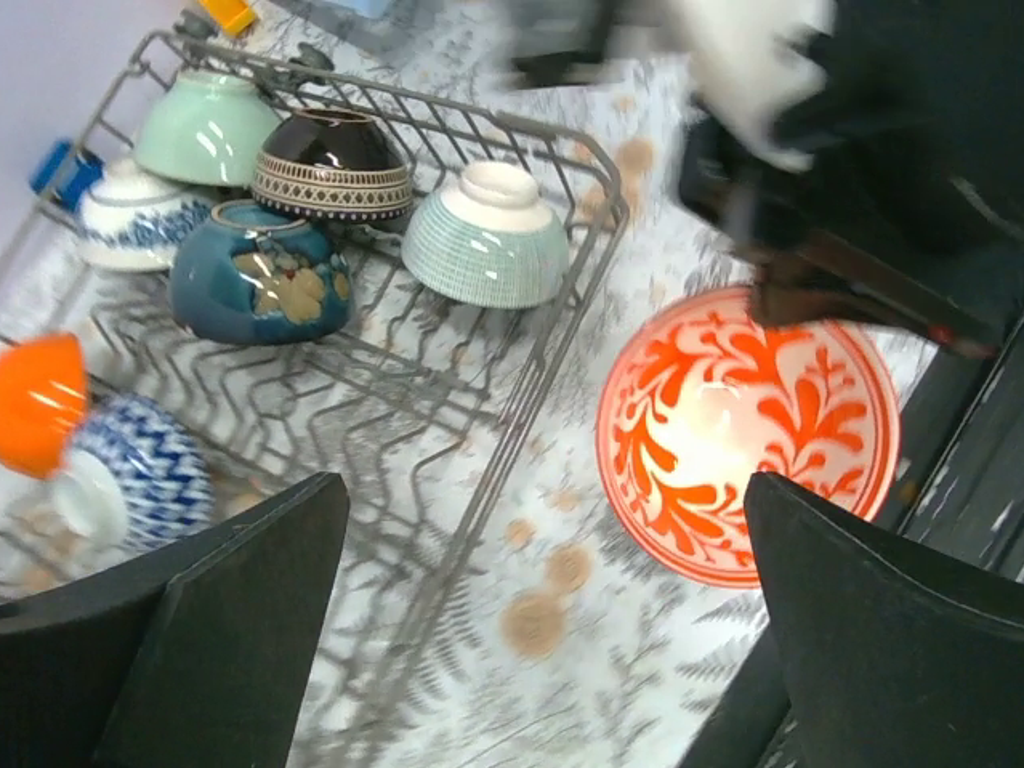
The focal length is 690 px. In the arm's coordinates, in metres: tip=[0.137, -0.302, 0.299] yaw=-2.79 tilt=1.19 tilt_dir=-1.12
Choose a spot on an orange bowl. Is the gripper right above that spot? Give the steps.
Orange bowl: pixel (737, 400)
Where the gripper would land: (630, 534)
Offset right in the picture ≈ 0.043 m
Offset up in the picture ≈ 0.060 m
Picture right, in the arm's axes = (cos(yaw), sin(yaw)) = (cos(-2.79), sin(-2.79)) = (-0.939, -0.344)
Picture up, in the arm's axes = (-sin(yaw), cos(yaw)) = (0.344, -0.939)
Move = offset right · picture right + offset up · picture up = 0.043 · (-0.939, -0.344) + 0.060 · (0.344, -0.939) = (-0.020, -0.071) m
New position = tip + move = (0.137, -0.302) + (-0.020, -0.071) = (0.117, -0.373) m
Length of the move = √((-0.020)² + (-0.071)²) = 0.074 m
Lined up (within 0.02 m)? 0.074 ≥ 0.02, so no
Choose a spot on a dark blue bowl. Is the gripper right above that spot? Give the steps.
Dark blue bowl: pixel (252, 260)
Where the gripper would land: (630, 534)
Offset right in the picture ≈ -0.242 m
Offset up in the picture ≈ 0.178 m
Picture right, in the arm's axes = (cos(yaw), sin(yaw)) = (cos(-2.79), sin(-2.79)) = (-0.939, -0.344)
Picture up, in the arm's axes = (-sin(yaw), cos(yaw)) = (0.344, -0.939)
Move = offset right · picture right + offset up · picture up = -0.242 · (-0.939, -0.344) + 0.178 · (0.344, -0.939) = (0.288, -0.084) m
New position = tip + move = (0.137, -0.302) + (0.288, -0.084) = (0.425, -0.386) m
Length of the move = √(0.288² + (-0.084)²) = 0.300 m
Lined up (within 0.02 m)? 0.300 ≥ 0.02, so no
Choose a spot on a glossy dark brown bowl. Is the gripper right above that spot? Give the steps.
Glossy dark brown bowl: pixel (332, 172)
Where the gripper would land: (630, 534)
Offset right in the picture ≈ -0.203 m
Offset up in the picture ≈ 0.246 m
Picture right, in the arm's axes = (cos(yaw), sin(yaw)) = (cos(-2.79), sin(-2.79)) = (-0.939, -0.344)
Picture up, in the arm's axes = (-sin(yaw), cos(yaw)) = (0.344, -0.939)
Move = offset right · picture right + offset up · picture up = -0.203 · (-0.939, -0.344) + 0.246 · (0.344, -0.939) = (0.275, -0.161) m
New position = tip + move = (0.137, -0.302) + (0.275, -0.161) = (0.412, -0.463) m
Length of the move = √(0.275² + (-0.161)²) = 0.319 m
Lined up (within 0.02 m)? 0.319 ≥ 0.02, so no
